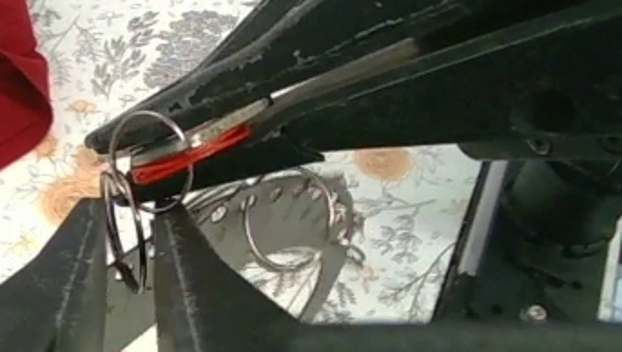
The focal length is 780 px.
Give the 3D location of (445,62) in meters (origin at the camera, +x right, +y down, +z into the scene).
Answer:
(0.020, -0.018, 0.125)

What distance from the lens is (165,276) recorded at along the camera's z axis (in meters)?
0.103

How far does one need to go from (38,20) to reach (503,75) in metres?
0.557

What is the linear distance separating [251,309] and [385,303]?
0.419m

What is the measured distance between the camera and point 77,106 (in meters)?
0.559

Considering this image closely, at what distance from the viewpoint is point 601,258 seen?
0.543 metres

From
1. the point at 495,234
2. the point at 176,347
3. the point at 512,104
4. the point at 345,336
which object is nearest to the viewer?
the point at 345,336

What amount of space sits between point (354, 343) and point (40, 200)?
500 mm

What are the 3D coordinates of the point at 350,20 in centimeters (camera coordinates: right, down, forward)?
(0.6, -2.5, 12.7)

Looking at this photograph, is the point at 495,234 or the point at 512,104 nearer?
the point at 512,104

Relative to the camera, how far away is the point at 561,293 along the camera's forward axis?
20.43 inches

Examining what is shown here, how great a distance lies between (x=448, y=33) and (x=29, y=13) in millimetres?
559

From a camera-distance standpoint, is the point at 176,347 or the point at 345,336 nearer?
the point at 345,336

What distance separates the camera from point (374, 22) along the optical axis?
0.412 ft

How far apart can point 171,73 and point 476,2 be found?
49.4cm

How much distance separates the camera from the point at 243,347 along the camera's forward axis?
0.080 meters

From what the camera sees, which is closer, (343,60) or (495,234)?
(343,60)

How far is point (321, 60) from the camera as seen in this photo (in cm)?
13.0

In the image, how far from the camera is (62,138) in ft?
1.763

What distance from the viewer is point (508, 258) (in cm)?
52.9

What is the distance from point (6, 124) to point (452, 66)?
1.541ft

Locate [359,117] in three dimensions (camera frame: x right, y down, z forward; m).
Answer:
(0.007, -0.010, 0.131)

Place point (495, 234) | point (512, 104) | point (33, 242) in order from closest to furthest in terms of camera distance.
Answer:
point (512, 104), point (33, 242), point (495, 234)
